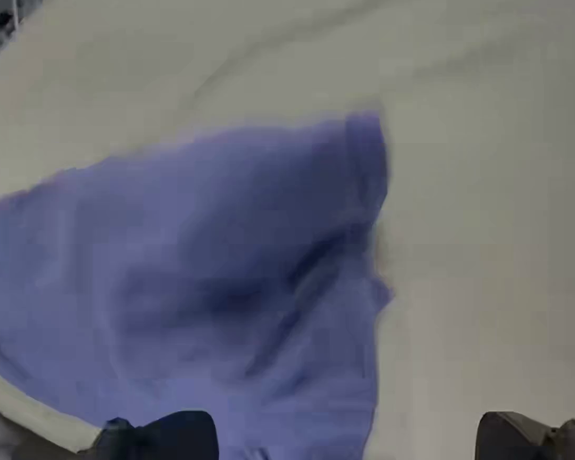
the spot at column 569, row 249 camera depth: 17 centimetres
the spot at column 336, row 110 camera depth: 22 centimetres
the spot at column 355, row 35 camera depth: 26 centimetres
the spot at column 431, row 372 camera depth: 18 centimetres
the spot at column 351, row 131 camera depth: 22 centimetres
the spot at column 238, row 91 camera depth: 24 centimetres
